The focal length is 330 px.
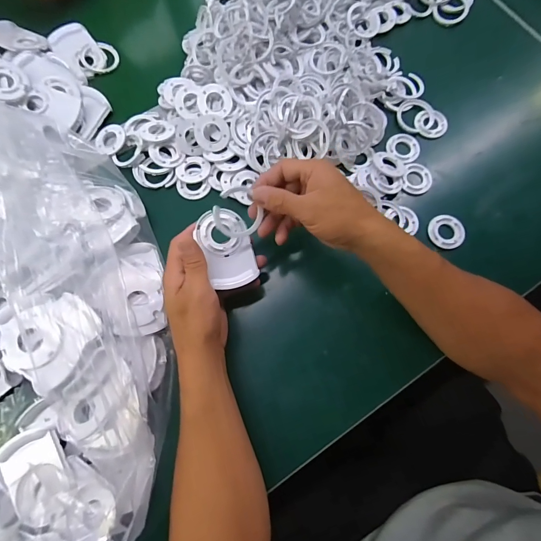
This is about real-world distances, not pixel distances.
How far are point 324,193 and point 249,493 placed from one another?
280 millimetres

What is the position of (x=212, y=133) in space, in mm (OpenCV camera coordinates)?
(-74, -180, 442)

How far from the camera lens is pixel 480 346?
0.301 metres

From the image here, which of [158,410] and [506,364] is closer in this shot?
[506,364]

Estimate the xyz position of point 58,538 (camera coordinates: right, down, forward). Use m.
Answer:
(-0.192, 0.244, 0.308)

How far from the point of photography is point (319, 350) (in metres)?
0.374

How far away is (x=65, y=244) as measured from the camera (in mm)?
353

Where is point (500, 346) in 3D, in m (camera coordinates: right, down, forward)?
(0.211, 0.070, 0.289)

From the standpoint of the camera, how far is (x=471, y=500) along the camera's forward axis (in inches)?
14.43

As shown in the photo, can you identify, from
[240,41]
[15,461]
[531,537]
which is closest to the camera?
[531,537]

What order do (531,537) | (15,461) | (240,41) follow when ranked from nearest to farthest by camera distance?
1. (531,537)
2. (15,461)
3. (240,41)

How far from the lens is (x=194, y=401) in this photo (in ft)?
1.019

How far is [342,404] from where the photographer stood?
0.355m

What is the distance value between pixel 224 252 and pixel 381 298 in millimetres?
185

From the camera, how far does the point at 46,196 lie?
1.150 ft

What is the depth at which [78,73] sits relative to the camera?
48.0cm

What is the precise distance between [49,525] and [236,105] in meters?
0.492

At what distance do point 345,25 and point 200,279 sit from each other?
43.3 centimetres

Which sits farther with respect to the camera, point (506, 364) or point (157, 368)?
point (157, 368)

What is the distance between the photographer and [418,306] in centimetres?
31.8

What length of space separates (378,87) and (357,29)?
12.3cm

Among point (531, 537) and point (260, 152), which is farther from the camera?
point (260, 152)

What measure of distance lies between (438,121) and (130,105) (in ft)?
2.548
